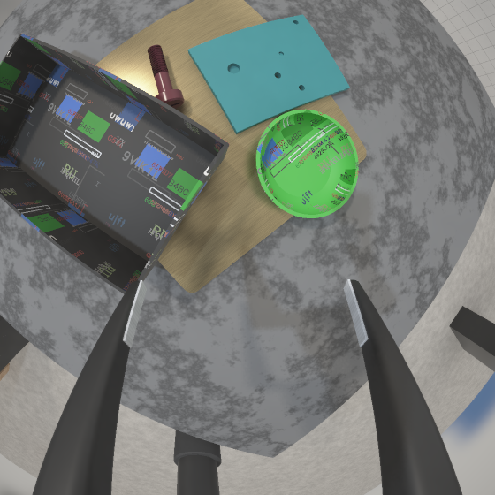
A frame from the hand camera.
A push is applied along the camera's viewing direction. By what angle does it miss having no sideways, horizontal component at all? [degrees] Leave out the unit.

16

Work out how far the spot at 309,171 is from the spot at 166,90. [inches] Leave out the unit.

6.7

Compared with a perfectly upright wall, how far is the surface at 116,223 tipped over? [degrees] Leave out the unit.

90

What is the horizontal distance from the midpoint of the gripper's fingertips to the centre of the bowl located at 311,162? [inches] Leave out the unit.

4.3

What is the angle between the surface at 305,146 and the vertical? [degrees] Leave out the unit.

90

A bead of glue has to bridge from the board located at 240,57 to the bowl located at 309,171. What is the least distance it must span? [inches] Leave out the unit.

0.5

